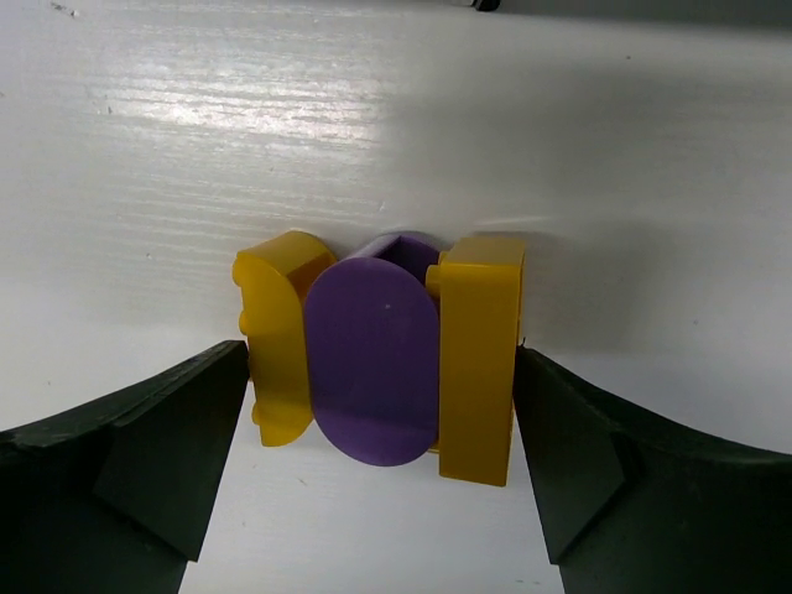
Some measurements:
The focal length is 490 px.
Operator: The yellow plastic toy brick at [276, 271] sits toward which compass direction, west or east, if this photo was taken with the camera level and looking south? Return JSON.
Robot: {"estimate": "east"}
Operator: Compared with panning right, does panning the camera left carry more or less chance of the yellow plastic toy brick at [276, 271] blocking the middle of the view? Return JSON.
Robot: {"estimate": "more"}
